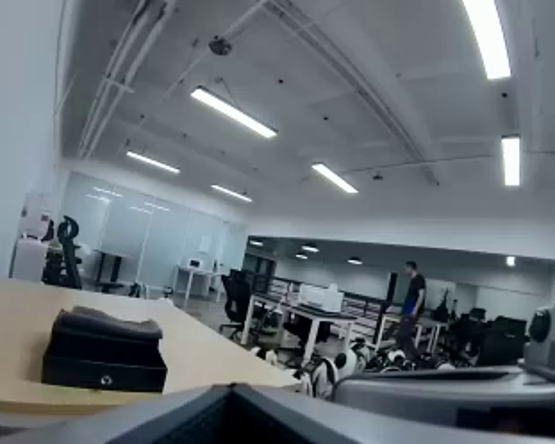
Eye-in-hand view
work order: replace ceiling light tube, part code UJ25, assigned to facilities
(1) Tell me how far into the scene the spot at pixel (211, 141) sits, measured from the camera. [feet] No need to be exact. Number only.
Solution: 18
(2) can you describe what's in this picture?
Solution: a tilted wide-angle view of a big room with long ceiling lights, a wooden table with a black box-like object on it, and a person standing near white desks in the background.
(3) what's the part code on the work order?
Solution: UJ25
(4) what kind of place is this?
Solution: an open office or workshop space
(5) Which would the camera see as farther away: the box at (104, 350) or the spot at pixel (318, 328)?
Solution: spot at pixel (318, 328)
